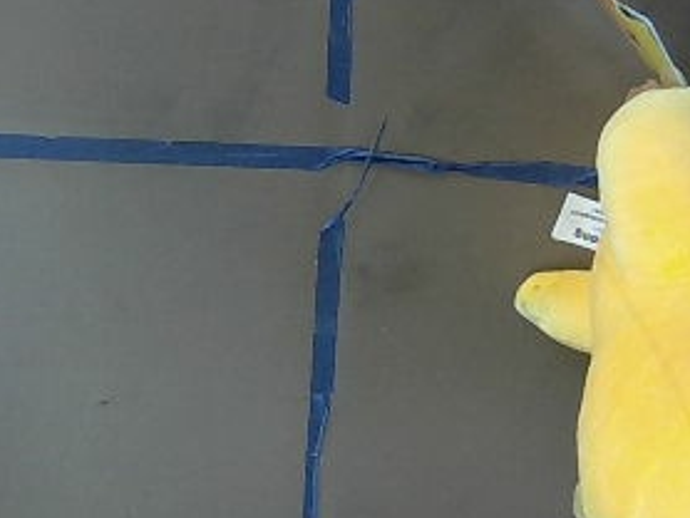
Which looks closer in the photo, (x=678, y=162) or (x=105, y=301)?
(x=678, y=162)

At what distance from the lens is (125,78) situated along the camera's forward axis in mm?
459

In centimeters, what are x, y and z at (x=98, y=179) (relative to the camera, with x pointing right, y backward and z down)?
(-10.1, -46.6, -3.2)

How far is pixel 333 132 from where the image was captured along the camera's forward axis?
46.9 centimetres

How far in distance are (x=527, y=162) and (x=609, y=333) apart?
0.131 meters

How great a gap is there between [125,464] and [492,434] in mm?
155

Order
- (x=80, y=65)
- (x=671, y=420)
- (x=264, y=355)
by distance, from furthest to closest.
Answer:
(x=264, y=355)
(x=80, y=65)
(x=671, y=420)

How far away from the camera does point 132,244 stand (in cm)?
47.2

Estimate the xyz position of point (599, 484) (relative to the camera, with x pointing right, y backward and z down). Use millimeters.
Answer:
(73, -346, 65)

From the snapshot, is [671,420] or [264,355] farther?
[264,355]

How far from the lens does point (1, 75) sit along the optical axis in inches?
17.90

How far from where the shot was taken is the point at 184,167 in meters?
0.468

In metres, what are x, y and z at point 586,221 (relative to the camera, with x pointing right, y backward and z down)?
(0.099, -0.481, -0.016)

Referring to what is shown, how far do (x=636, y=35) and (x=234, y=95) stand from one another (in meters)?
0.161

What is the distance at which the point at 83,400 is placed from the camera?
48.4cm

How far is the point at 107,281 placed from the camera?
0.475 metres

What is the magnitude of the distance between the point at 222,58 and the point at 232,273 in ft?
0.293

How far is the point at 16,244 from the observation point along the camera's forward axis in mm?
469

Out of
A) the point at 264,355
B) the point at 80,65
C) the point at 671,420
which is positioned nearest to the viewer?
the point at 671,420

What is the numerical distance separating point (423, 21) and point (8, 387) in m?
0.229

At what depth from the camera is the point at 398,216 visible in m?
0.478

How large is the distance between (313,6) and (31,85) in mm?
119
